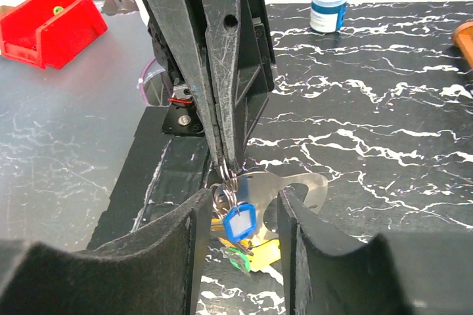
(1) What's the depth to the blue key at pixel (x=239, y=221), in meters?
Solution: roughly 0.17 meters
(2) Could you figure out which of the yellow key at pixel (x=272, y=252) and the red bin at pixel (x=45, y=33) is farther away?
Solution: the red bin
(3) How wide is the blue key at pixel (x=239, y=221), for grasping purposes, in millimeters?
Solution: roughly 20 millimeters
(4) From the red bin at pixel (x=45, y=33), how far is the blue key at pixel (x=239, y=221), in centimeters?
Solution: roughly 56 centimeters
